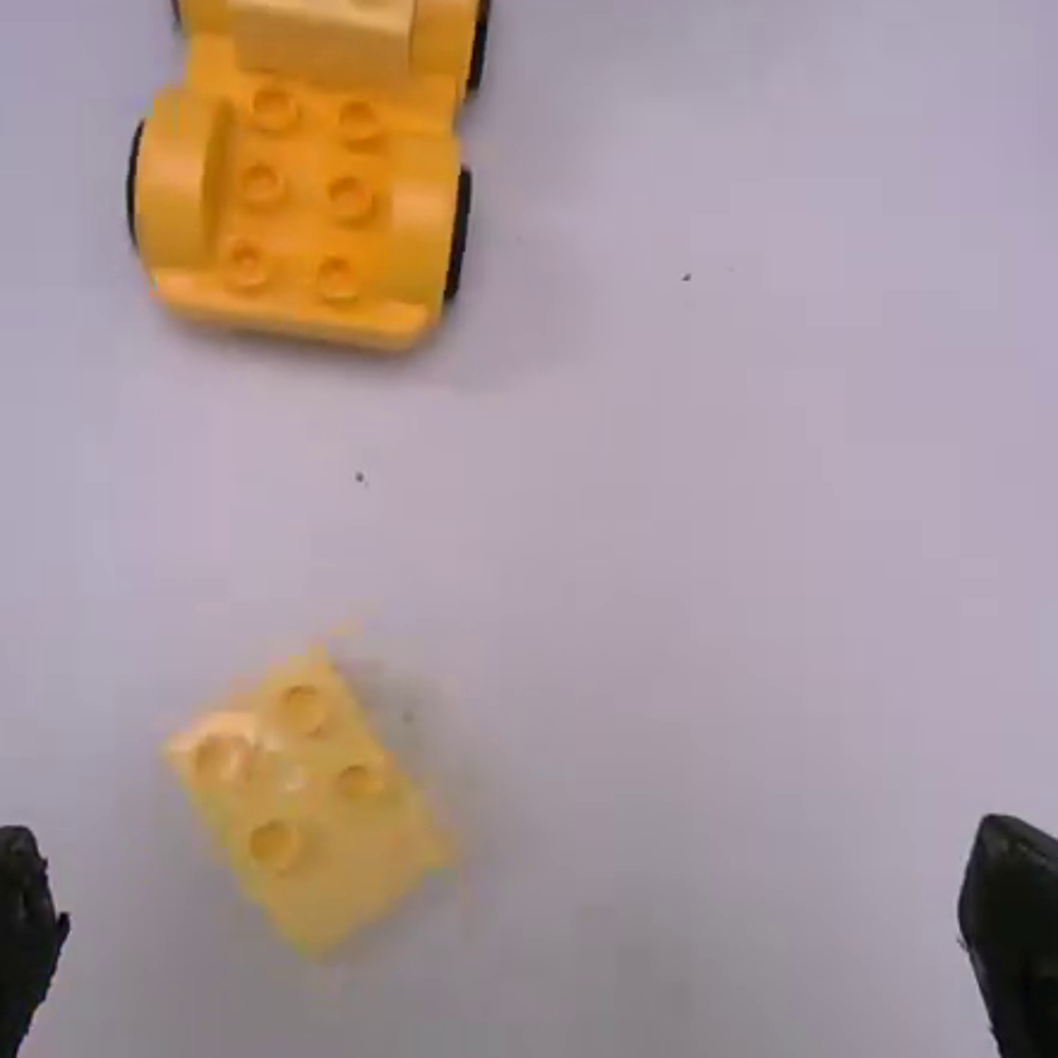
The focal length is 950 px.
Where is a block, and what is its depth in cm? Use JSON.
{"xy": [325, 831], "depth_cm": 15.9}
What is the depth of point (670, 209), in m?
0.210
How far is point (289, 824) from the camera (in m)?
0.158
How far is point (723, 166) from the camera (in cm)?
21.3
